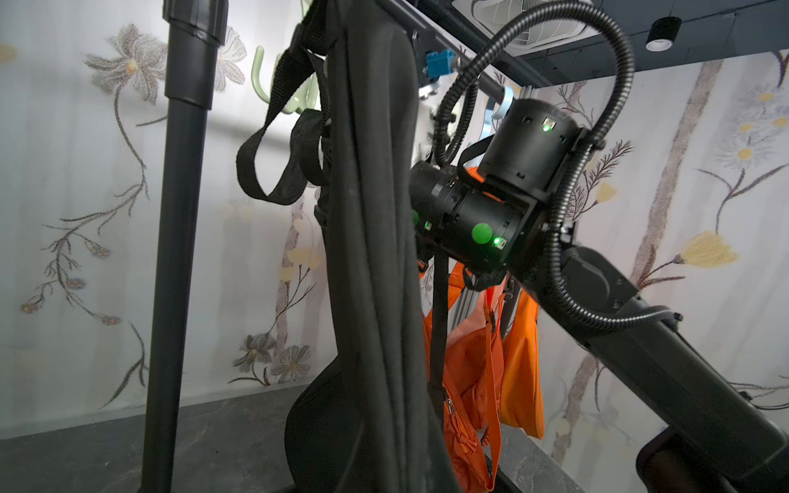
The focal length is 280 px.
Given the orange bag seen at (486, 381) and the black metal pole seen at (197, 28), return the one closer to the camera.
black metal pole
